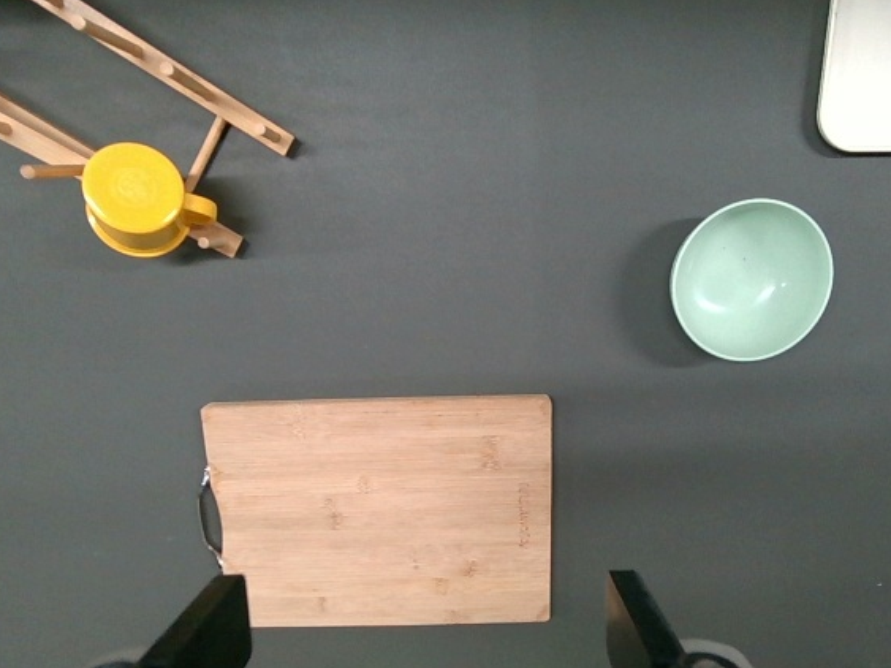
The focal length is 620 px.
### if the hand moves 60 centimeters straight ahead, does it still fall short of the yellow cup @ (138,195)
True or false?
False

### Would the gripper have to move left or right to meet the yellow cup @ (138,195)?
Easy: left.

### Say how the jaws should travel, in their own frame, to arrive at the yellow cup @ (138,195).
The gripper should go 23.0 centimeters left, 17.1 centimeters up and 29.4 centimeters forward.

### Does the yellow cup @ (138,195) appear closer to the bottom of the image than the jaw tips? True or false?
False.

